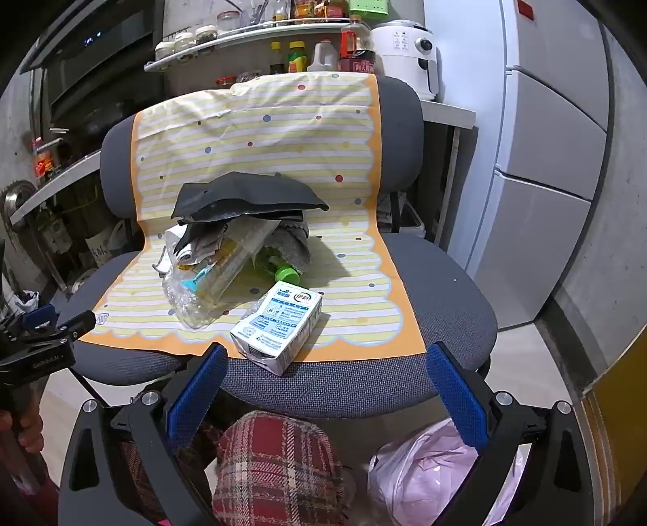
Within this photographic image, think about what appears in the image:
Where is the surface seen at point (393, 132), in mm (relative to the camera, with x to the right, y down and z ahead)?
(138, -291, 436)

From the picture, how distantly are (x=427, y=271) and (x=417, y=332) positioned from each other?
0.442 ft

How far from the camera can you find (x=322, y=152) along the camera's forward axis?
0.448 m

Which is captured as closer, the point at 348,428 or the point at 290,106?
the point at 290,106

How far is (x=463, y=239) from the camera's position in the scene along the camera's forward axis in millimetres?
665

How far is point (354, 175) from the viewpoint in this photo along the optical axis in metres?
0.476

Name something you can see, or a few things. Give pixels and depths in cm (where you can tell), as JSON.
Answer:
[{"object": "white fridge", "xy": [546, 142]}, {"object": "clear crumpled plastic box", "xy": [201, 283]}, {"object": "white appliance", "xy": [408, 53]}, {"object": "pink plastic bag", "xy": [424, 474], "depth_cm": 29.8}, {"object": "green-capped bottle", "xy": [284, 273], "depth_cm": 33.8}, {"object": "black sheet", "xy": [246, 196], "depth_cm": 27.9}]

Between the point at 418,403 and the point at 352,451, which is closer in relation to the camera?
the point at 418,403

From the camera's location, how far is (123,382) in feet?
0.833

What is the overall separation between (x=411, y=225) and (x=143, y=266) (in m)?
0.753

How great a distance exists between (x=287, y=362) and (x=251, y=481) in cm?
14.2

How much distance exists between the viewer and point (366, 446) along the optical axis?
0.558m

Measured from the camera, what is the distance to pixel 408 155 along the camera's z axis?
45.7 cm

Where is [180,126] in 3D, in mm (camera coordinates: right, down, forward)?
(-316, -327, 407)

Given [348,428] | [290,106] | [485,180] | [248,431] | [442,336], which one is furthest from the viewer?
[348,428]

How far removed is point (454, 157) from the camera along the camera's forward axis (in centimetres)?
54.9

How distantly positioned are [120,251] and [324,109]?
39.02 inches

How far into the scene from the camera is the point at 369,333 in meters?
0.307
